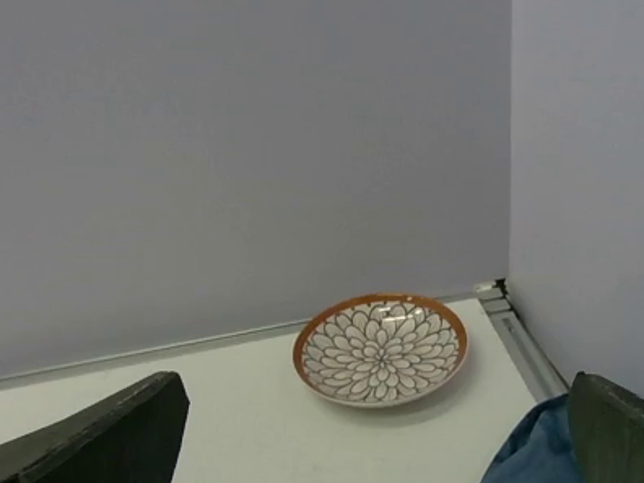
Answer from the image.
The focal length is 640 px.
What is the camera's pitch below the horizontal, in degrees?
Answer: ~27 degrees
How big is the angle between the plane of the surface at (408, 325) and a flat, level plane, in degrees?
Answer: ~23 degrees
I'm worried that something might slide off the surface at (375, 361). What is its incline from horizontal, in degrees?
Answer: ~3 degrees
